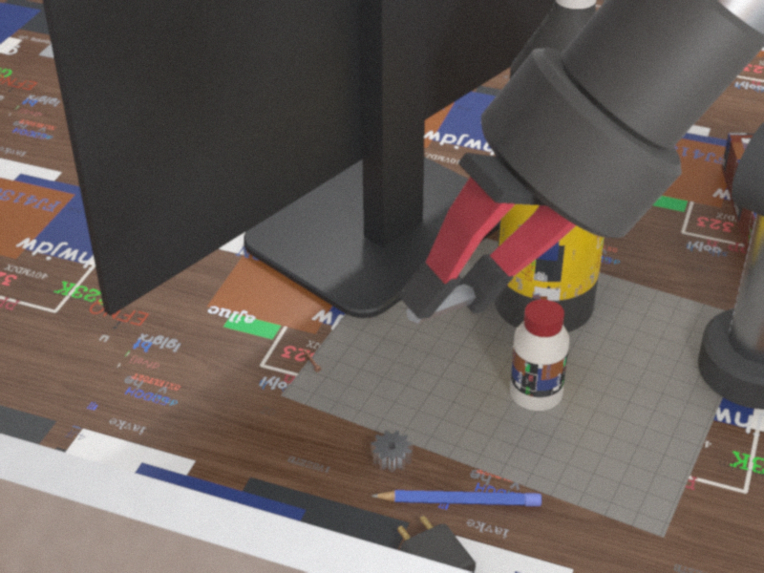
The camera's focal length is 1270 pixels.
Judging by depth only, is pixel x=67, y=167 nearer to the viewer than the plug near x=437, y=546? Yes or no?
no

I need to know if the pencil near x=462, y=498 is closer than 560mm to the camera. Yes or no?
no

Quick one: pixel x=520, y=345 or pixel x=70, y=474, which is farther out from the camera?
pixel x=520, y=345

